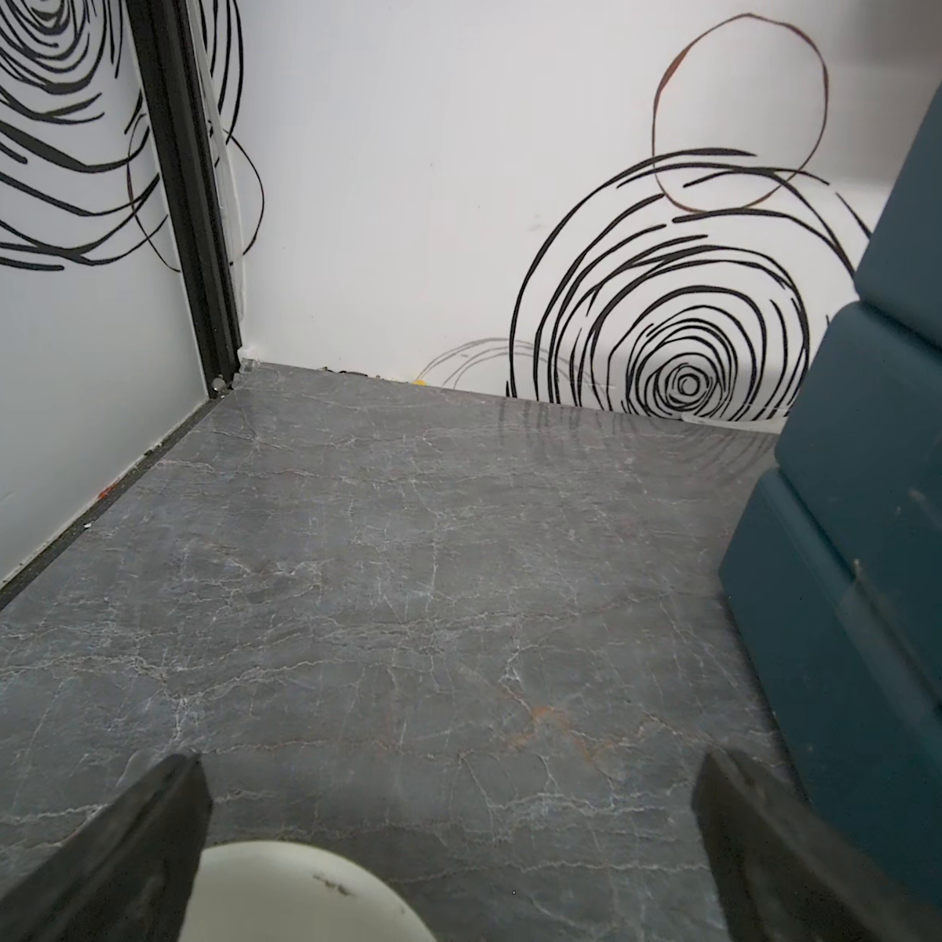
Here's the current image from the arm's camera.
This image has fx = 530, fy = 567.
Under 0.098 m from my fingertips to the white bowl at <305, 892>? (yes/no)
yes
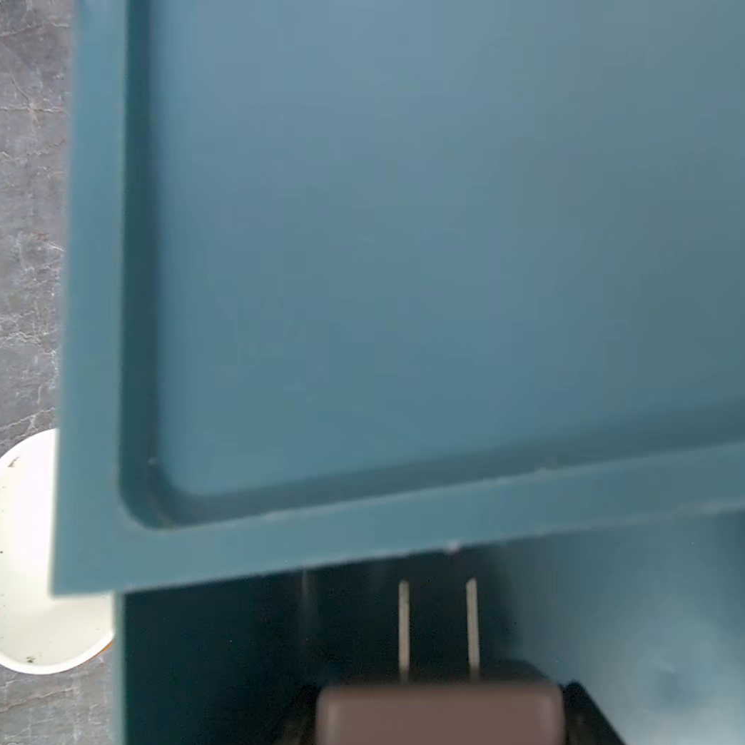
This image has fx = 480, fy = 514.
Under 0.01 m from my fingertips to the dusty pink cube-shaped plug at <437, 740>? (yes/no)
no
